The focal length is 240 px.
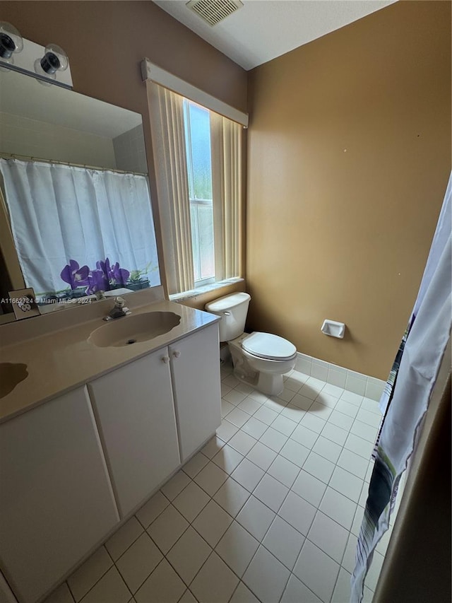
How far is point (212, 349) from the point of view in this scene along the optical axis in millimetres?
1333

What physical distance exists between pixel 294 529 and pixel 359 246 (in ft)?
5.51

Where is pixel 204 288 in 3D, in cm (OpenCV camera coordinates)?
(-18, -12, 204)

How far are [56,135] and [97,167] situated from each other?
0.65ft

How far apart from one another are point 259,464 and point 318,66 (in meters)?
2.57

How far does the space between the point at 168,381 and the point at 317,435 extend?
1.11 m

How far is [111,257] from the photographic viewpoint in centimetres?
137

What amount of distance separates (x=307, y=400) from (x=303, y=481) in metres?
0.66

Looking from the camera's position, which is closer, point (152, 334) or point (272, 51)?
point (152, 334)

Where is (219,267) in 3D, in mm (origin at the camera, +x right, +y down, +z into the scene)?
(-61, -310, 2172)

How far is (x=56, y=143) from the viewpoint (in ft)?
3.64

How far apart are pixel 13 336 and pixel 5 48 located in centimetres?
114

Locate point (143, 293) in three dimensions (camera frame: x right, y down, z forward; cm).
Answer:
(-54, -6, 155)

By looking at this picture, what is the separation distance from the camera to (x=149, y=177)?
1.46 metres

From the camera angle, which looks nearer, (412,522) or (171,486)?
(412,522)

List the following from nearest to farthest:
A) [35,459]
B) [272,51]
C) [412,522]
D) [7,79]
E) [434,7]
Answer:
[412,522], [35,459], [7,79], [434,7], [272,51]

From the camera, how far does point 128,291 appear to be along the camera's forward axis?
1.47 meters

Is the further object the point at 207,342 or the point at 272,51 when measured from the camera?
the point at 272,51

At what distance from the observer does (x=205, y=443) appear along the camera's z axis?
1501 millimetres

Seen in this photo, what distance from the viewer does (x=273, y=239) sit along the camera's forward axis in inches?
82.6

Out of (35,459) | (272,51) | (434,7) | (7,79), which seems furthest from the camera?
(272,51)

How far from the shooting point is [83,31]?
110cm

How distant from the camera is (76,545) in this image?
0.92 m
